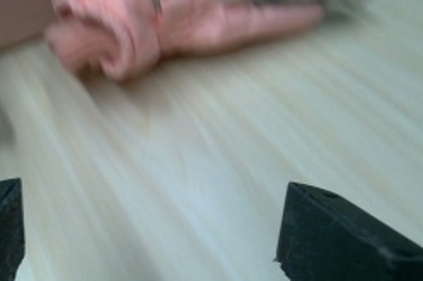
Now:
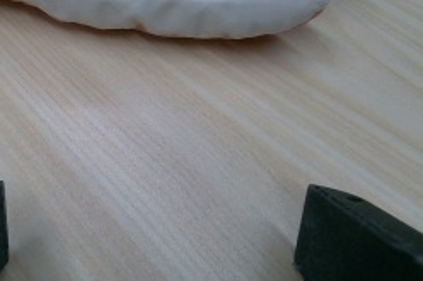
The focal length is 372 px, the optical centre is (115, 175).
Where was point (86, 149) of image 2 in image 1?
out of view
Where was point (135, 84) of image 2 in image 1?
out of view
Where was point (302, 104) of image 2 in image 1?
out of view
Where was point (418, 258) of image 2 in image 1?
on the gripper
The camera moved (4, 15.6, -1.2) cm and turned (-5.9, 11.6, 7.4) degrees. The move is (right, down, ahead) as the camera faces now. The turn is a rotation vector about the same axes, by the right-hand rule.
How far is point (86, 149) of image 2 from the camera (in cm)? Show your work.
In image 1: out of view, so can't triangulate
Depth ~ 12.2 cm
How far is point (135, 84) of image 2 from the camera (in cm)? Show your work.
In image 1: out of view, so can't triangulate
Depth ~ 13.5 cm
